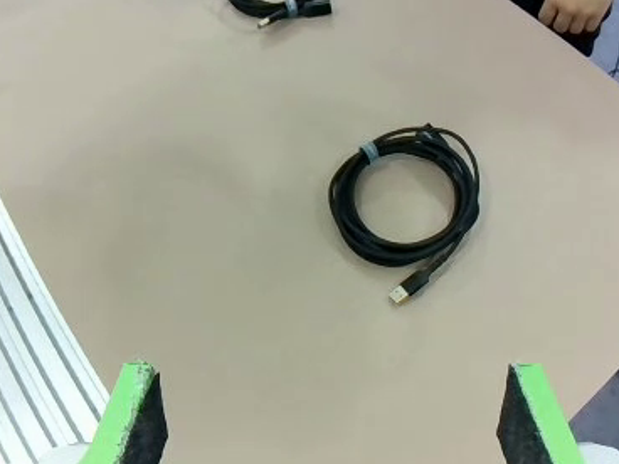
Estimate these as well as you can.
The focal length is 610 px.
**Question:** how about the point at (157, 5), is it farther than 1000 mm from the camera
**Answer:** No

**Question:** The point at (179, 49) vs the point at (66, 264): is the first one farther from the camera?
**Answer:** Yes

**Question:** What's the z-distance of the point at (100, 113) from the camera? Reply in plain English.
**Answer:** I'd estimate 609 mm.

